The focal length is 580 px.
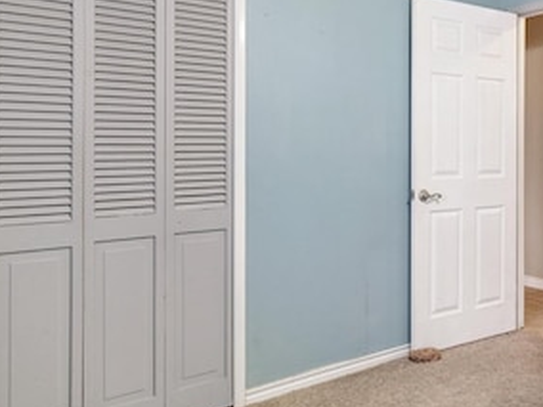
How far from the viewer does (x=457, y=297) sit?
3.39 metres

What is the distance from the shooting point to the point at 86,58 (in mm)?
2447

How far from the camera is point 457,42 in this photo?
3.26 metres

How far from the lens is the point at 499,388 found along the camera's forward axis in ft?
9.10

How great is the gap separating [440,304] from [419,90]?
126 cm

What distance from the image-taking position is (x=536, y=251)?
4.68 m

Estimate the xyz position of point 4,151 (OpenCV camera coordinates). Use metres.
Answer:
(-0.93, -0.20, 2.37)

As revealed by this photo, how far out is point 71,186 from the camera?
247cm

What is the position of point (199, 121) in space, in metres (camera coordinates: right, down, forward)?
(-0.29, -0.37, 2.67)

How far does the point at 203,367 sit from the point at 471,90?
2.11 m

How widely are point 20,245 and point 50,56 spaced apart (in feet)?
2.34

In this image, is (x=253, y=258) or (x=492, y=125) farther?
(x=492, y=125)

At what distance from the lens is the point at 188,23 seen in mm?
2611

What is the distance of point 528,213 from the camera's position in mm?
4624

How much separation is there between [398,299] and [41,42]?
2.13 meters

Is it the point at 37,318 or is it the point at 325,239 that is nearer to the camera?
the point at 37,318

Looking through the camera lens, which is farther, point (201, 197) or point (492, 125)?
point (492, 125)

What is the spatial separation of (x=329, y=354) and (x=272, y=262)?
0.61 meters

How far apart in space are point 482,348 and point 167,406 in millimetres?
1776

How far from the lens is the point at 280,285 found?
2.91 meters

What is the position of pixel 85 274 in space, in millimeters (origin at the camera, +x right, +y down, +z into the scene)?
(-691, 264, 2516)
